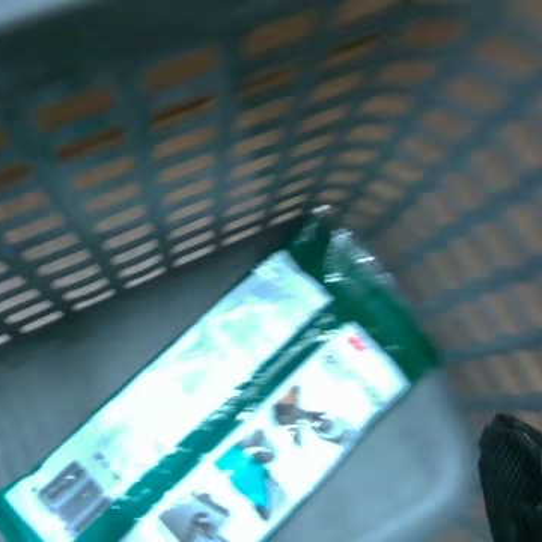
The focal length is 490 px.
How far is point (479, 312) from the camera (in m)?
0.28
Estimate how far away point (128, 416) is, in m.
0.32
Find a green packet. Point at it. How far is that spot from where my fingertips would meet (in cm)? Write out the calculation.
Where the fingertips would meet: at (226, 445), depth ≈ 9.5 cm
Green packet: at (202, 453), depth ≈ 31.9 cm
Forward = object depth - fingertip depth = 31.9 - 9.5 = 22.4 cm
Right of the fingertips ≈ -1.8 cm
Down from the fingertips ≈ 8.5 cm
Total distance = sqrt(forward^2 + right^2 + down^2) = sqrt(22.4^2 + (-1.8)^2 + 8.5^2) = 24.0 cm
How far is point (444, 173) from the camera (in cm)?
26.2
